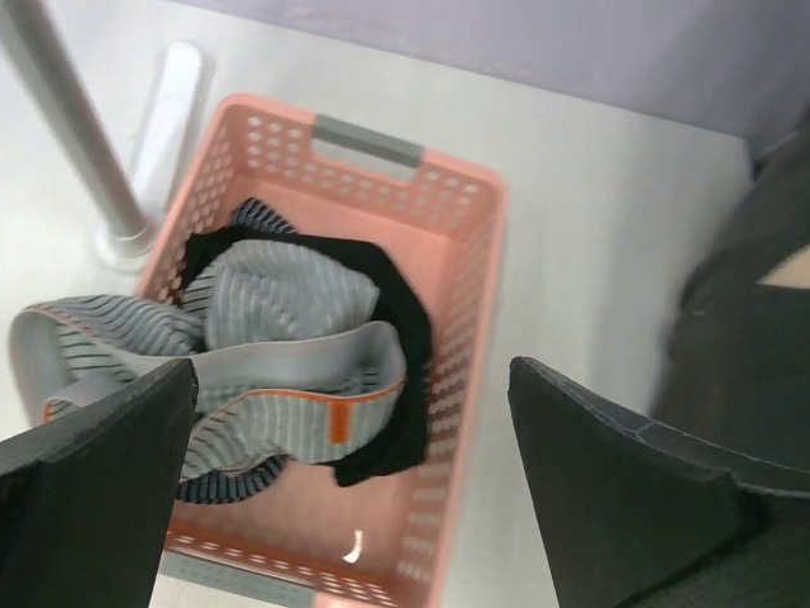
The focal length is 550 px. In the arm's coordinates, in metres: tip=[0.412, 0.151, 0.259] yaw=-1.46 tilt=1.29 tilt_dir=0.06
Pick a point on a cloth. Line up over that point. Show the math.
Cloth: at (394, 450)
Going straight down, the gripper lands at: (308, 440)
Offset right in the image ≈ 0.044 m
Offset up in the image ≈ -0.003 m
Image right, in the arm's axes = (cos(yaw), sin(yaw)) = (cos(-1.46), sin(-1.46)) = (0.111, -0.994)
Image up, in the arm's axes = (-sin(yaw), cos(yaw)) = (0.994, 0.111)
Move = offset right * image right + offset up * image up = 0.044 * (0.111, -0.994) + (-0.003) * (0.994, 0.111) = (0.002, -0.044) m
New position = tip + move = (0.412, 0.151) + (0.002, -0.044) = (0.414, 0.107) m
Length of the move = sqrt(0.002^2 + (-0.044)^2) = 0.044 m
Lined up to begin with (within 0.02 m)? 0.044 >= 0.02, so no
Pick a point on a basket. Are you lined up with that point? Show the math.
Basket: at (320, 544)
Going straight down, the gripper lands at: (308, 440)
Offset right in the image ≈ 0.020 m
Offset up in the image ≈ -0.048 m
Image right, in the arm's axes = (cos(yaw), sin(yaw)) = (cos(-1.46), sin(-1.46)) = (0.111, -0.994)
Image up, in the arm's axes = (-sin(yaw), cos(yaw)) = (0.994, 0.111)
Move = offset right * image right + offset up * image up = 0.020 * (0.111, -0.994) + (-0.048) * (0.994, 0.111) = (-0.045, -0.025) m
New position = tip + move = (0.412, 0.151) + (-0.045, -0.025) = (0.367, 0.126) m
Length of the move = sqrt((-0.045)^2 + (-0.025)^2) = 0.051 m
Lined up (within 0.02 m)? 0.051 >= 0.02, so no
